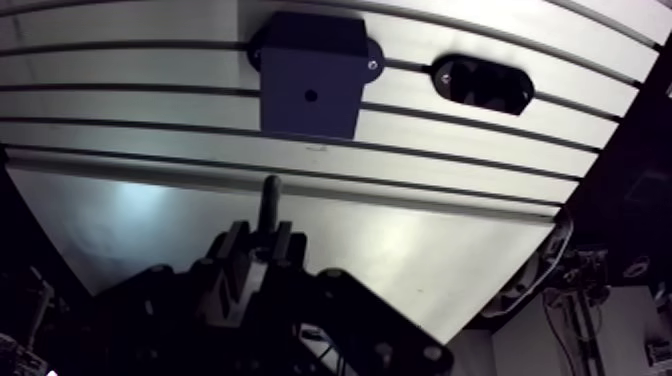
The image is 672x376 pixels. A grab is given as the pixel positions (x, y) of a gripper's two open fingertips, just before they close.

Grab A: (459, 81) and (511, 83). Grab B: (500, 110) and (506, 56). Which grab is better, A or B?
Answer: B

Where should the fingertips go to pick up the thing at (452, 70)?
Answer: [[477, 109], [495, 51]]

